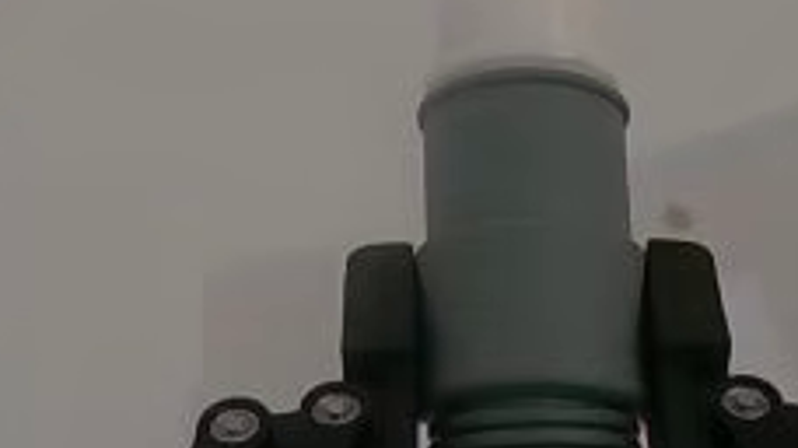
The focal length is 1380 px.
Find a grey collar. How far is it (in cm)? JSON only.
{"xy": [526, 176], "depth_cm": 15.0}
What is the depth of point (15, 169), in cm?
27.2
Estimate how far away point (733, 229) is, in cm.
25.6
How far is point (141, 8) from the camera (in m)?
0.293
